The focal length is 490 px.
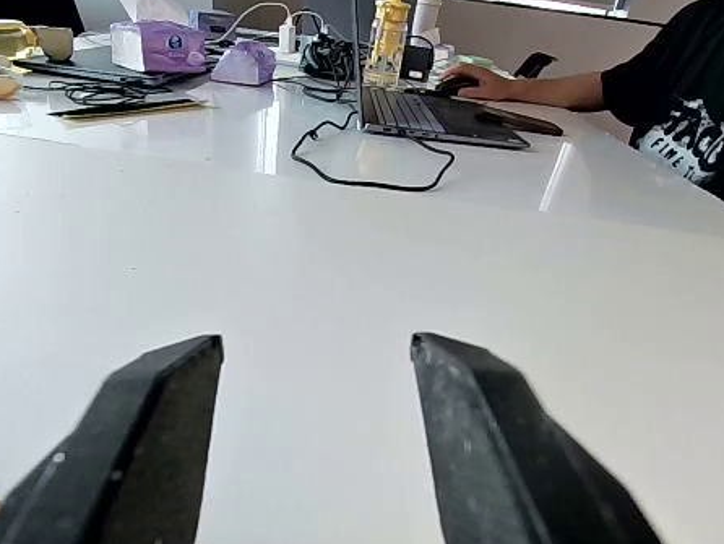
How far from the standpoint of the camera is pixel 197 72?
2.648ft

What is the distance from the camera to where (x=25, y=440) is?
163 millimetres

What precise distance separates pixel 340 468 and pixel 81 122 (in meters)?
0.494

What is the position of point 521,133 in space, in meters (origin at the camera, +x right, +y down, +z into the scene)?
(0.256, -0.219, 0.834)

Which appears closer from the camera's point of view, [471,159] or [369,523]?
[369,523]

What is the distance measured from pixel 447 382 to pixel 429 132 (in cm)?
63.9

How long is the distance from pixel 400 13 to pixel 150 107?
55.4 centimetres

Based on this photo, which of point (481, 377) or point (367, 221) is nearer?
point (481, 377)

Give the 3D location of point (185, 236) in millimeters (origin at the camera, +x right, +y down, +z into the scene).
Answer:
(-114, -23, 316)

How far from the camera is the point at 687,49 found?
89.5 centimetres

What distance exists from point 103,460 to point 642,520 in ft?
0.213

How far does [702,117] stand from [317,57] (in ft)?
2.128

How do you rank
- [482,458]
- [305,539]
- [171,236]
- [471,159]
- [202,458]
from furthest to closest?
[471,159] → [171,236] → [305,539] → [202,458] → [482,458]

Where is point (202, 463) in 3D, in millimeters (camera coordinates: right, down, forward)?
(-29, 35, 85)

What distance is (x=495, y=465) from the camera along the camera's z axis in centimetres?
6.0

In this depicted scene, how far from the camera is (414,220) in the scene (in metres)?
0.402

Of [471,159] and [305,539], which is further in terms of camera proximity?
[471,159]

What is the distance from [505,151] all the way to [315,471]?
62.1cm

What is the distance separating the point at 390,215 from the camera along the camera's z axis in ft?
1.330

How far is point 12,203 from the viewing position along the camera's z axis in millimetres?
317

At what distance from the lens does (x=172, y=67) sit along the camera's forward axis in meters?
0.777

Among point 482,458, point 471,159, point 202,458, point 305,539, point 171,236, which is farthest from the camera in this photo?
point 471,159

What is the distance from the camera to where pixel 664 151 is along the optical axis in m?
0.875
